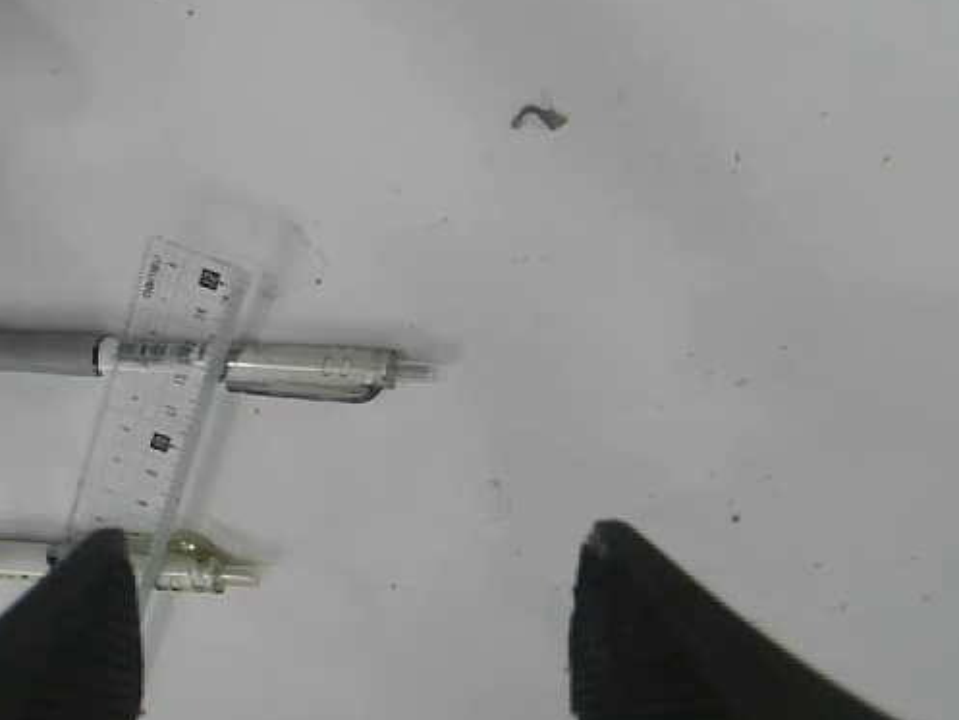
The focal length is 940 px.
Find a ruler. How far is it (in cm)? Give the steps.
Position in the image: (190, 294)
Edge pixels: (101, 407), (197, 436)
Size in pixels = √((197 − 101)² + (436 − 407)²) = 100 px
Actual size ≈ 3.0 cm
Distance = focal length × actual size / size in pixels = 940 × 3.0 / 100 = 28.2 cm
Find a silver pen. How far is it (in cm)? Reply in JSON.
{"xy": [298, 371], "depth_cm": 26.0}
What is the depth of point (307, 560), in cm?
28.4
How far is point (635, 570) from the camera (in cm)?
10.3
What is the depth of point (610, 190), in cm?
24.4
